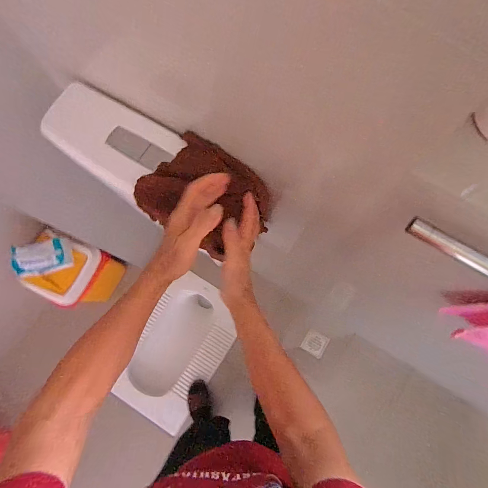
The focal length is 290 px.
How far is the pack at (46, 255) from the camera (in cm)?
90.8
